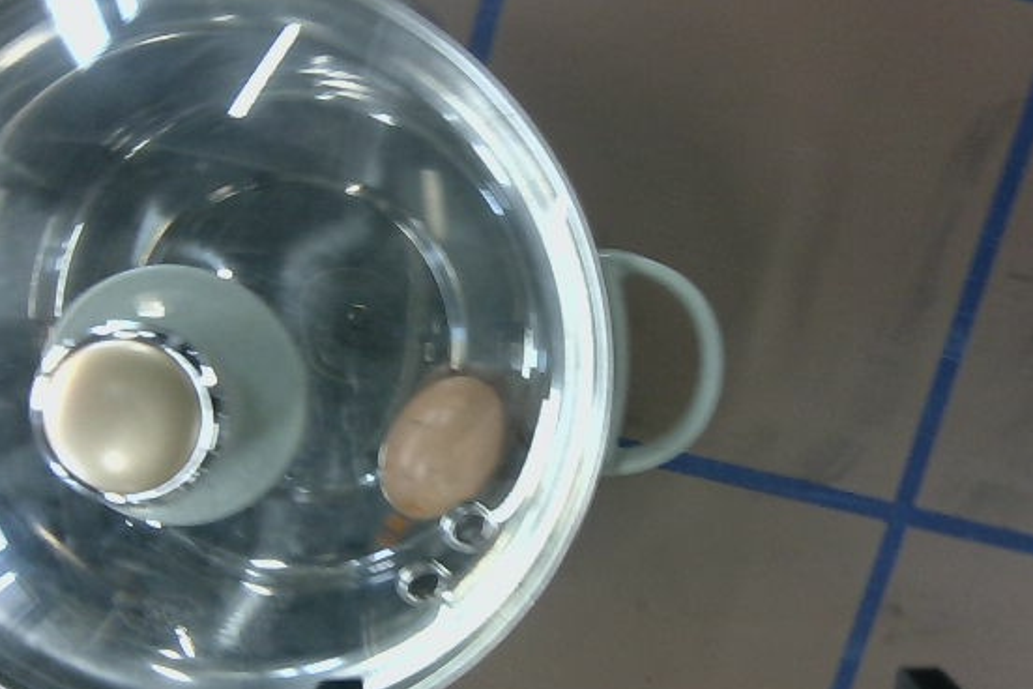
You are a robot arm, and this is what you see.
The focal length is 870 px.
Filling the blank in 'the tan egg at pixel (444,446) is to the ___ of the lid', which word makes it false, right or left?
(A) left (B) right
A
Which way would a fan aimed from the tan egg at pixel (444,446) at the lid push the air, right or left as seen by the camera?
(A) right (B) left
B
